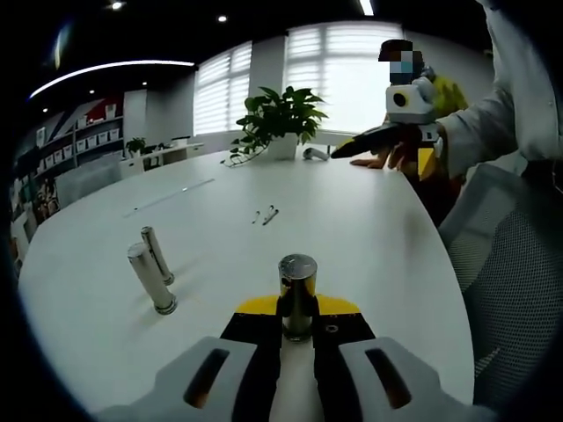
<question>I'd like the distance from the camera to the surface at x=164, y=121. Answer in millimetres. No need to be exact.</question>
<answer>Roughly 3736 mm.</answer>
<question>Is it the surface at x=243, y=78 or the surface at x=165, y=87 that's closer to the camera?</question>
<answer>The surface at x=243, y=78.</answer>
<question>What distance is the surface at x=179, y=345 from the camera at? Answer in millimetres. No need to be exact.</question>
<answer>Roughly 95 mm.</answer>
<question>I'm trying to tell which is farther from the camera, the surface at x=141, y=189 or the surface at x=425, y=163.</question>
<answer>The surface at x=141, y=189.</answer>
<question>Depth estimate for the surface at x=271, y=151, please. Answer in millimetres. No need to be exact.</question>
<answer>Roughly 809 mm.</answer>
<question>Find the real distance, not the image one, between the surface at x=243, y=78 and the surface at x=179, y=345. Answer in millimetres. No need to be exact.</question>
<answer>Roughly 3478 mm.</answer>
